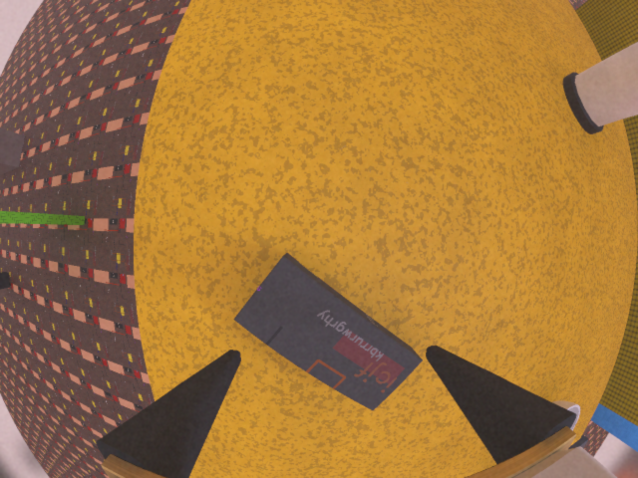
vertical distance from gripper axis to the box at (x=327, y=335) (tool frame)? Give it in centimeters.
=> 0.2 cm up
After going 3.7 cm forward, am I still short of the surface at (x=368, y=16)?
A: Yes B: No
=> A
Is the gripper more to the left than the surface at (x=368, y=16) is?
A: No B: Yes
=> B
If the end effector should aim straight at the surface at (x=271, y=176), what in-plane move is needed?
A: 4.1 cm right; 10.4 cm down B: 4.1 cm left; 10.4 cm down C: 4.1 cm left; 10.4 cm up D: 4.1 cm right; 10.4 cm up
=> C
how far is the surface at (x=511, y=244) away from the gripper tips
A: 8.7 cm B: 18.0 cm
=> B
